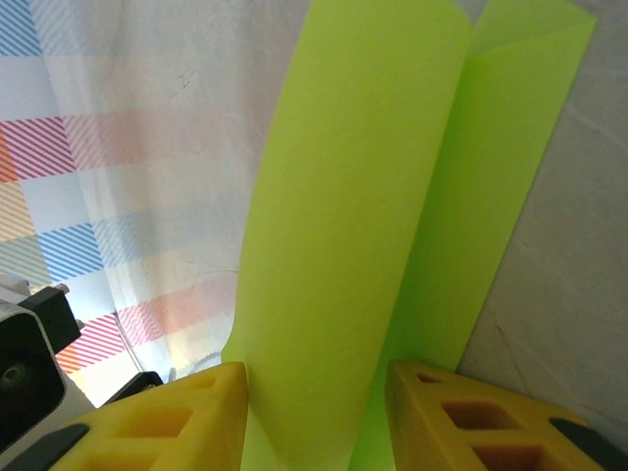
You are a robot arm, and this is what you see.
> the camera and the spot at [205, 152] less than 0.3 metres apart? (Y/N)
Y
> the camera and the paper at [353, 245] less than 0.035 metres apart? (Y/N)
N
> the camera and the spot at [94, 213] less than 1 metre apart? (Y/N)
Y
> the camera and the spot at [17, 41] less than 1 metre apart? (Y/N)
Y
> the camera and the spot at [362, 258] less than 0.18 metres apart? (Y/N)
Y
> the camera and the spot at [179, 233] less than 0.5 metres apart? (Y/N)
Y
